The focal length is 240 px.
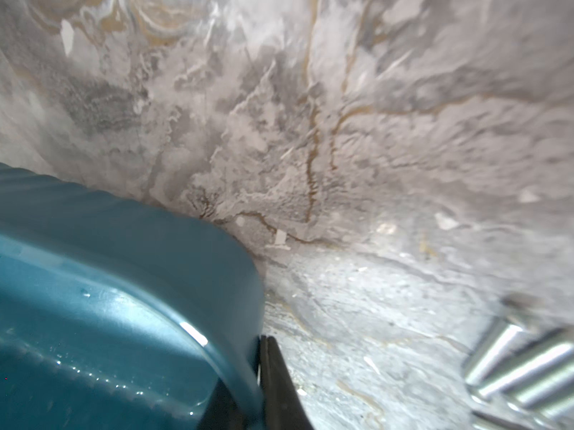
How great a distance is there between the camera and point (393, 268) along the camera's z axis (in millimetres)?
101

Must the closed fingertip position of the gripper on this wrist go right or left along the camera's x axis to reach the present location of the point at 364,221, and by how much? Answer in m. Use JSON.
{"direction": "right", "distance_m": 0.040}

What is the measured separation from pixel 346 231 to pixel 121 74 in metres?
0.109

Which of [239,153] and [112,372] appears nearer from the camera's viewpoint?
[239,153]

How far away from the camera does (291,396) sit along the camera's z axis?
0.068 m

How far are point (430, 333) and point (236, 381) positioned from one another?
0.296 ft

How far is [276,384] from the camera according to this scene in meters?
0.070

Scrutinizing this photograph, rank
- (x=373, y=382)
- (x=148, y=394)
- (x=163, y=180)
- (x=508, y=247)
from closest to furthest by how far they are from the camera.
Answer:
(x=508, y=247) < (x=163, y=180) < (x=373, y=382) < (x=148, y=394)

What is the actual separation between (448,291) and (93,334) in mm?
209

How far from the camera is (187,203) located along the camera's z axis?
11.4cm

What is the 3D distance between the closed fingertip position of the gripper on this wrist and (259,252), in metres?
0.039

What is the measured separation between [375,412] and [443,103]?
16.6 cm

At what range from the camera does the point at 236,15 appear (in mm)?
71

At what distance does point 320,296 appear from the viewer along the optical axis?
0.121 m

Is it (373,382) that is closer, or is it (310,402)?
(373,382)

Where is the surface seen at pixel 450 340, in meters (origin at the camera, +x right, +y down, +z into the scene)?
(0.067, 0.049, 0.112)

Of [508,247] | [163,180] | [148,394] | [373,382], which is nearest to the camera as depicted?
[508,247]

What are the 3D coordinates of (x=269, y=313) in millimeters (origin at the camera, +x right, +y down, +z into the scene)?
(-11, 52, 139)

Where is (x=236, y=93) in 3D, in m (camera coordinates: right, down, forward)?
(-0.018, -0.040, 0.083)

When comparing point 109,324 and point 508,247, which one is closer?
point 508,247

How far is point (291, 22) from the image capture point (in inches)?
2.72

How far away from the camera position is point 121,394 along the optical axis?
164mm

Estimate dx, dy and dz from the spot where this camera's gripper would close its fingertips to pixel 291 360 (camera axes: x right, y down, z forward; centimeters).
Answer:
(1.4, 3.7, 6.1)

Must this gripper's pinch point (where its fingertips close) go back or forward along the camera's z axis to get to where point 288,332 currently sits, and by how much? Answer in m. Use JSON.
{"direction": "forward", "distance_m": 0.048}

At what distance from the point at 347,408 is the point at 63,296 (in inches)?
7.99

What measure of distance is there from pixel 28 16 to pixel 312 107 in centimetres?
12.6

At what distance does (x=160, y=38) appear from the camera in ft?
0.262
